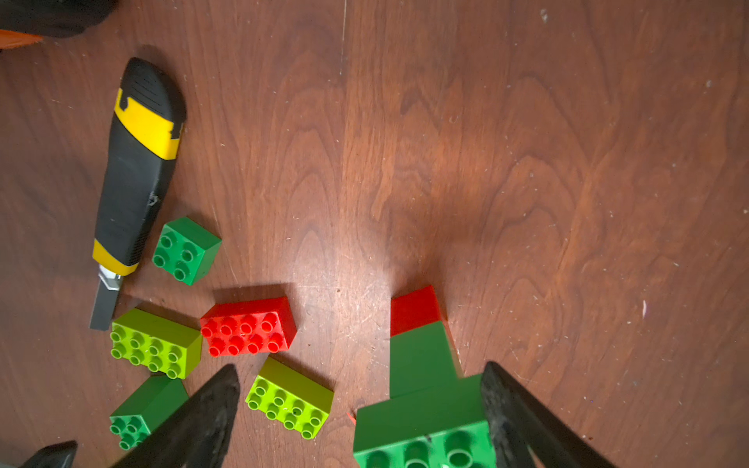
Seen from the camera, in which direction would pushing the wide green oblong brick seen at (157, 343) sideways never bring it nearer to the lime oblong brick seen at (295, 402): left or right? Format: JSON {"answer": "left"}
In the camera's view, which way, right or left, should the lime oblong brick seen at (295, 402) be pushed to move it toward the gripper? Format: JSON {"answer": "right"}
